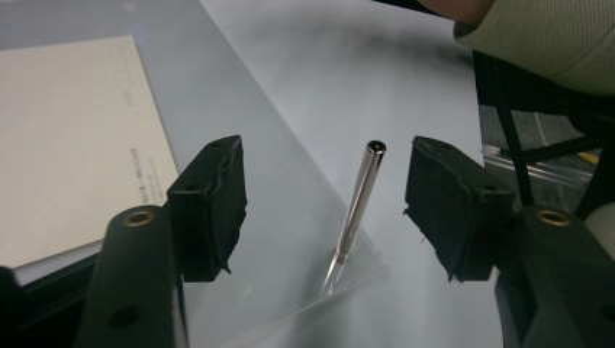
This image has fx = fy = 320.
Is it the surface at [443, 103] or the surface at [177, 193] that's closer to the camera?
the surface at [177, 193]
Please determine how far apart the surface at [145, 200] and the surface at [443, 103] are.
8.4 inches
From where this photo was taken, how far away is the surface at [380, 251]?
5.9 inches
